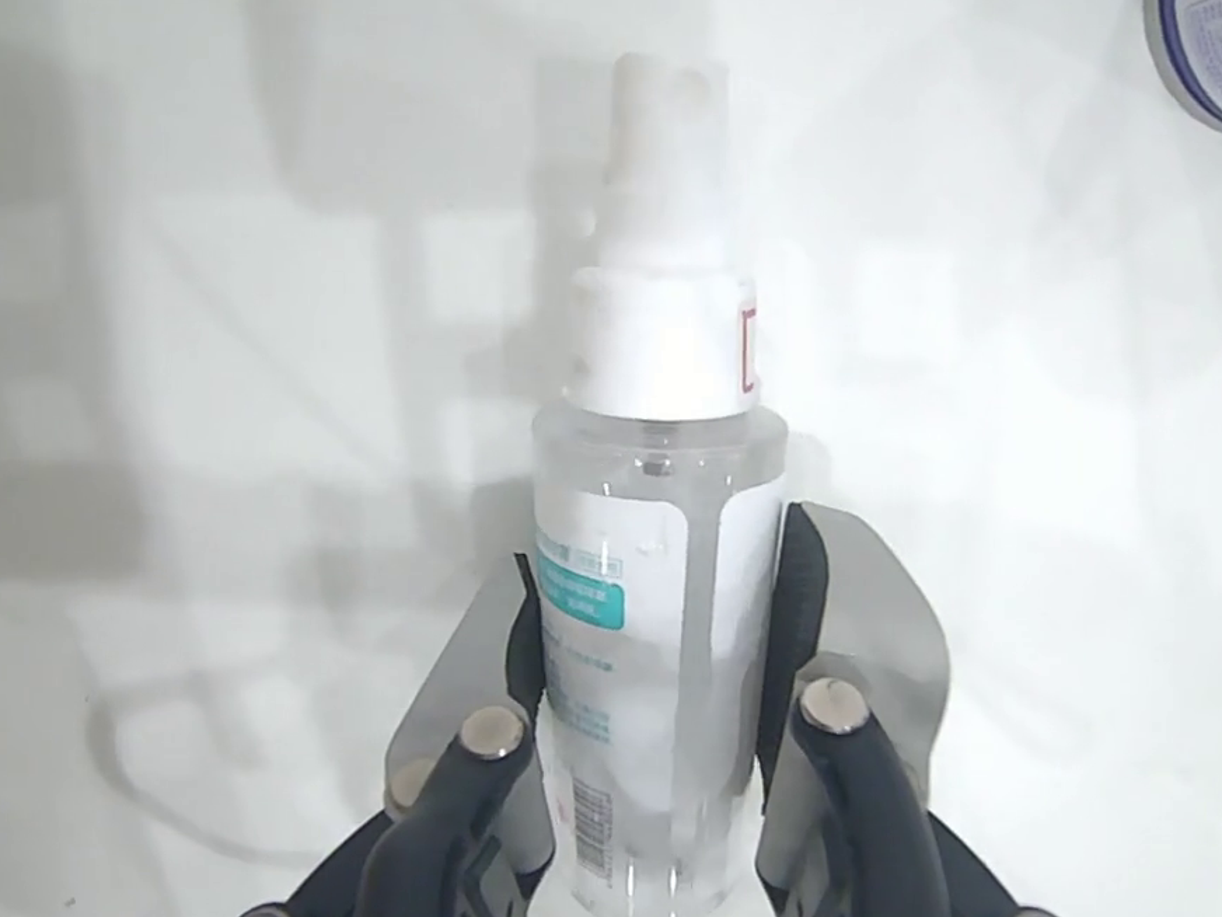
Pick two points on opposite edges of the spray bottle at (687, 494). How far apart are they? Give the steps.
True size ~ 3.5 cm
Endpoints: (535, 482), (781, 502)
Size in the image = sqrt((781 - 535)**2 + (502 - 482)**2) = 247 px
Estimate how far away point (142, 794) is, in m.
0.168
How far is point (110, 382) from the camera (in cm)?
12.4
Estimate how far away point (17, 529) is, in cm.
13.7
